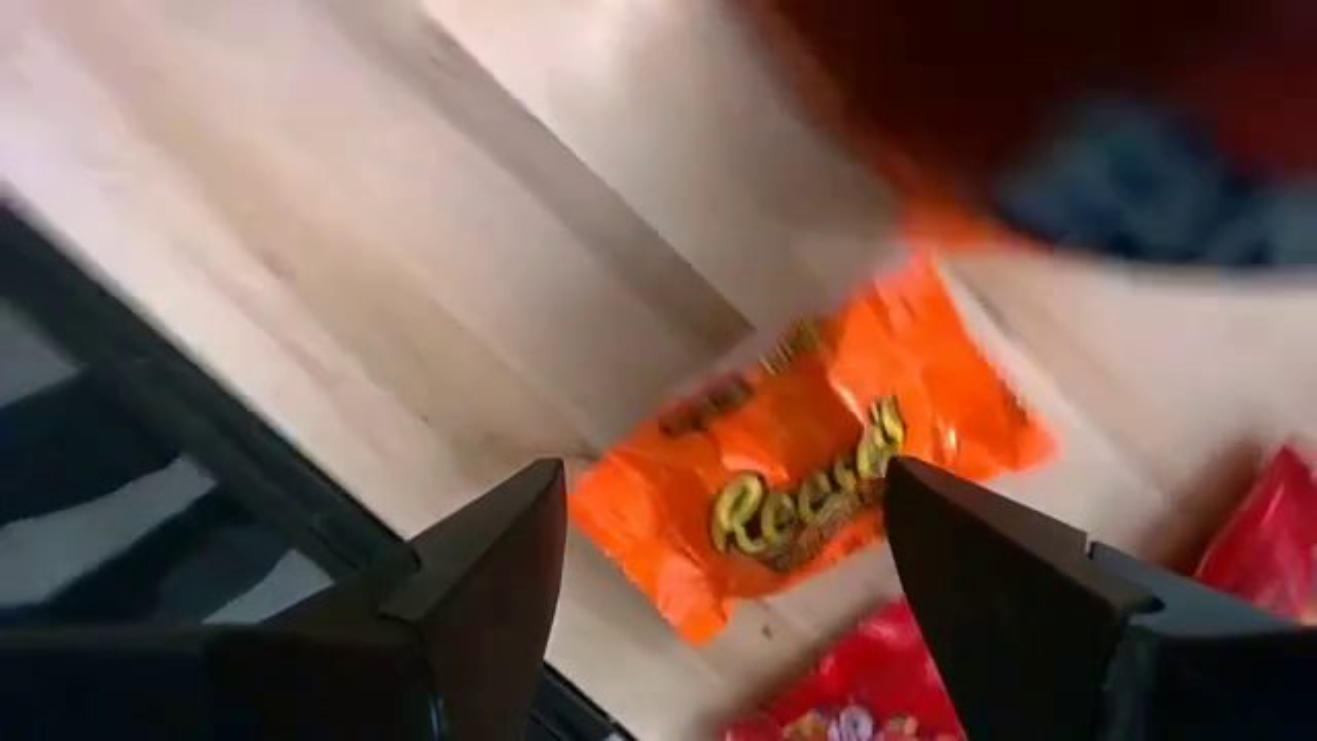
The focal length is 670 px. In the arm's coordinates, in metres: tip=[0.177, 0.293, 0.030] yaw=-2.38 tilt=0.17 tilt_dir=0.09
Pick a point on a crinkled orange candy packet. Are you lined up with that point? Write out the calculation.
Crinkled orange candy packet: pixel (729, 503)
Spot straight below the gripper: (740, 441)
Offset right in the image ≈ -0.002 m
Offset up in the image ≈ -0.012 m
Image right, in the arm's axes = (cos(yaw), sin(yaw)) = (cos(-2.38), sin(-2.38)) = (-0.724, -0.690)
Image up, in the arm's axes = (-sin(yaw), cos(yaw)) = (0.690, -0.724)
Move = offset right · image right + offset up · image up = -0.002 · (-0.724, -0.690) + (-0.012) · (0.690, -0.724) = (-0.007, 0.010) m
Target = tip + move = (0.177, 0.293) + (-0.007, 0.010) = (0.170, 0.303) m
Length of the move = √((-0.007)² + 0.010²) = 0.012 m
Lined up (within 0.02 m)? 0.012 < 0.02, so yes
